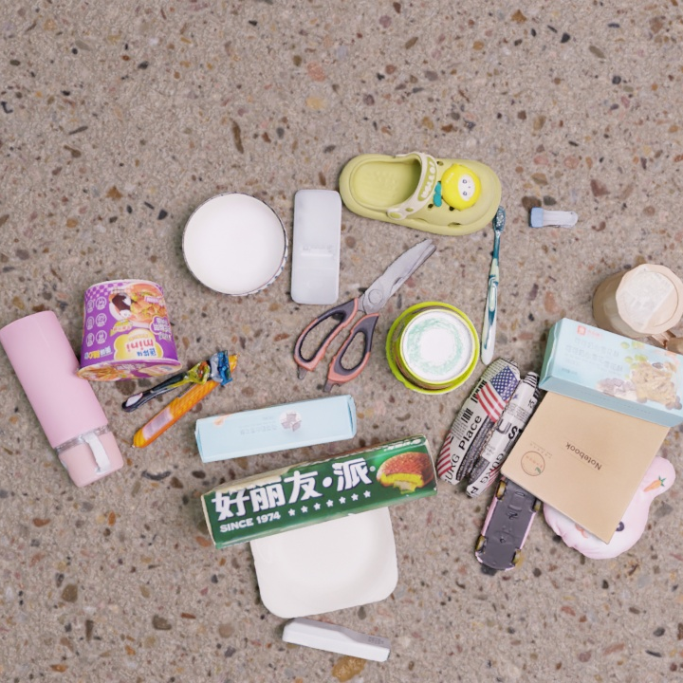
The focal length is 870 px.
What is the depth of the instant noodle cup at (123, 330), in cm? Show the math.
Edges: (79, 363), (182, 364)
Real span ≈ 11.5 cm
Span in the image = sqrt((182 - 79)^2 + (364 - 363)^2) = 103 px
Depth = focal length * real span / span in the image = 870 * 11.5 / 103 = 97.1 cm
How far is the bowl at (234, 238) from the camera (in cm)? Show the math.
Edges: (182, 245), (287, 246)
Real span ≈ 12.2 cm
Span in the image = sqrt((287 - 182)^2 + (246 - 245)^2) = 105 px
Depth = focal length * real span / span in the image = 870 * 12.2 / 105 = 101.1 cm
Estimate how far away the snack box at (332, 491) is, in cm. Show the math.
Edges: (205, 519), (434, 461)
Real span ≈ 25.5 cm
Span in the image = sqrt((434 - 205)^2 + (519 - 461)^2) = 236 px
Depth = focal length * real span / span in the image = 870 * 25.5 / 236 = 94.0 cm
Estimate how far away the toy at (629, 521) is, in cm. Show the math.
Edges: (549, 526), (675, 473)
Real span ≈ 16.1 cm
Span in the image = sqrt((675 - 549)^2 + (526 - 473)^2) = 137 px
Depth = focal length * real span / span in the image = 870 * 16.1 / 137 = 102.2 cm
